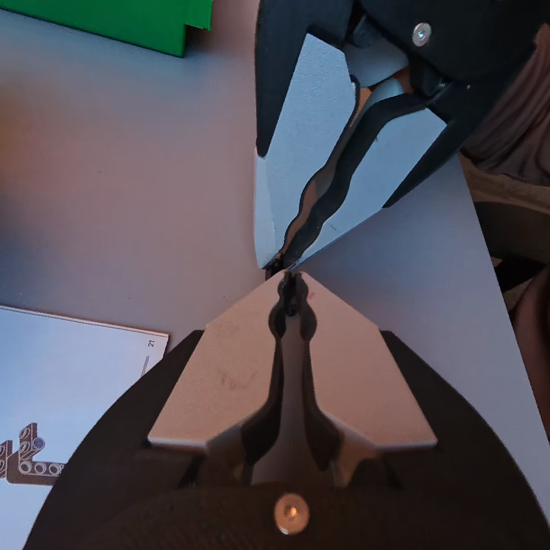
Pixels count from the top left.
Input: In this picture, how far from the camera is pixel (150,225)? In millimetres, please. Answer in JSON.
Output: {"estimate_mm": 183}
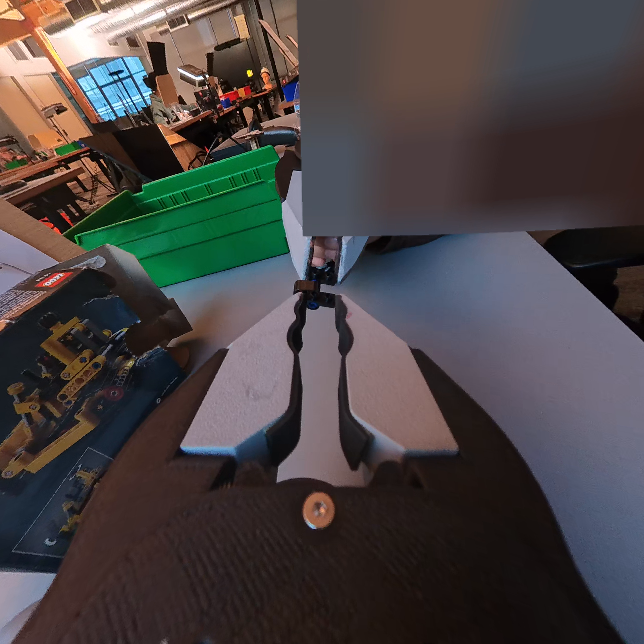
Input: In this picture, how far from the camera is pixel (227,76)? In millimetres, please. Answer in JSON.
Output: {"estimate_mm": 4699}
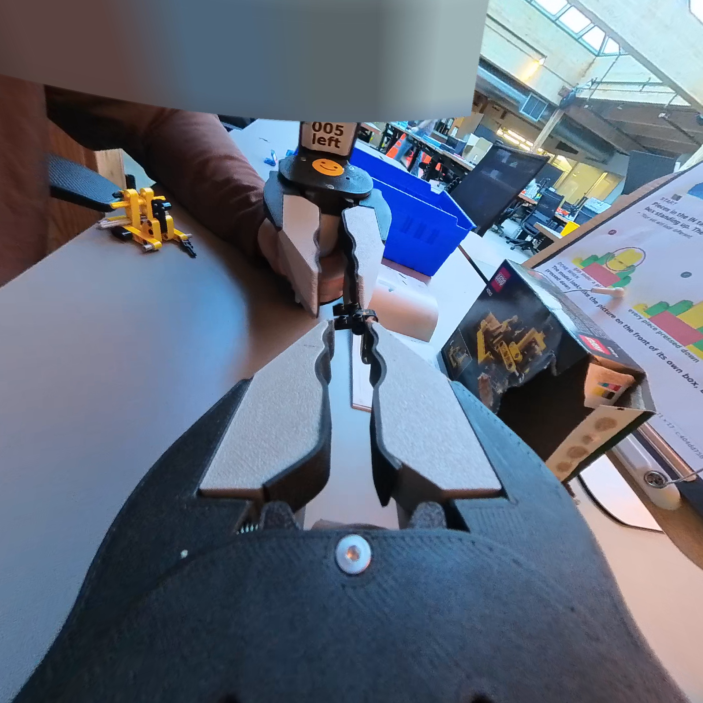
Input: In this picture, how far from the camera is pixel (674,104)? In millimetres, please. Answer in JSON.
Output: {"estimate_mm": 4590}
